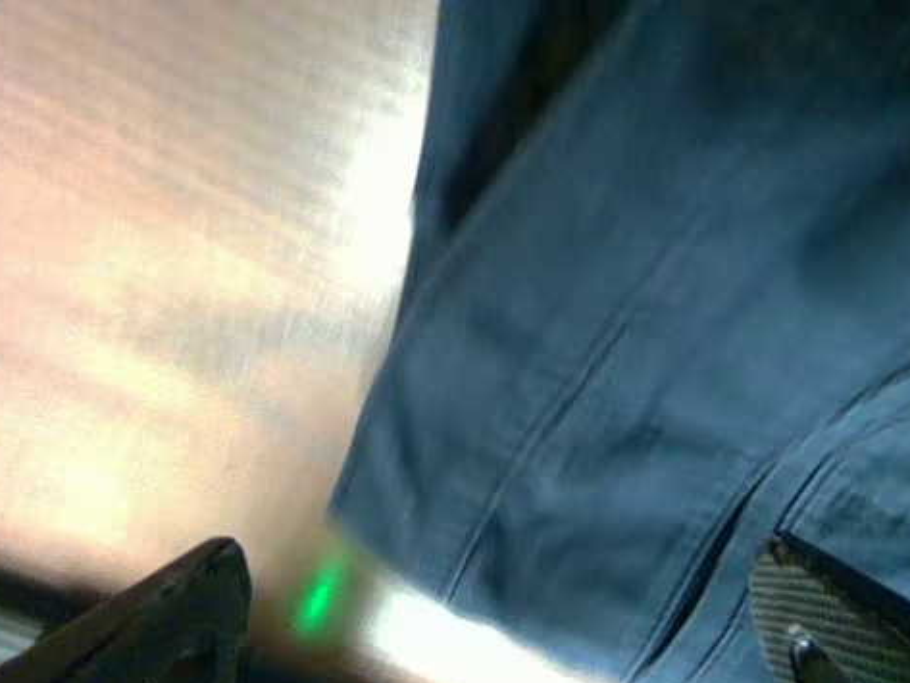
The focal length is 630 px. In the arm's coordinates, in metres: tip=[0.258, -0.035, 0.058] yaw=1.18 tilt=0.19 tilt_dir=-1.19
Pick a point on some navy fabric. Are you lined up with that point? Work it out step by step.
Navy fabric: pixel (755, 329)
Where the gripper would land: (538, 323)
Offset right in the picture ~ 0.051 m
Offset up in the picture ~ 0.003 m
Picture right, in the arm's axes = (cos(yaw), sin(yaw)) = (cos(1.18), sin(1.18)) = (0.381, 0.925)
Picture up, in the arm's axes = (-sin(yaw), cos(yaw)) = (-0.925, 0.381)
Move = offset right * picture right + offset up * picture up = 0.051 * (0.381, 0.925) + 0.003 * (-0.925, 0.381) = (0.017, 0.048) m
New position = tip + move = (0.258, -0.035) + (0.017, 0.048) = (0.275, 0.013) m
Distance to move = sqrt(0.017**2 + 0.048**2) = 0.051 m
Lined up (within 0.02 m)? 0.051 >= 0.02, so no
